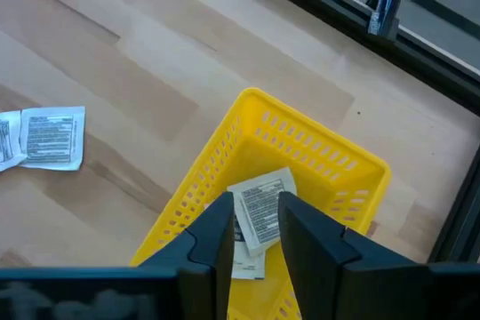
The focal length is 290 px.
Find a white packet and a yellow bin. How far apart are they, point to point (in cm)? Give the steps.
White packet: at (52, 124), depth ≈ 23.9 cm
Yellow bin: at (267, 139), depth ≈ 23.4 cm
Offset in the image plane ≈ 17.8 cm
Depth offset = 23.9 - 23.4 = 0.5 cm
Straight-line distance = √(offset in the image plane² + depth offset²) = √(17.8² + 0.5²) = 17.8 cm
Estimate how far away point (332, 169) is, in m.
0.222
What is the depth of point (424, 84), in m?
0.271
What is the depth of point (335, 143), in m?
0.195
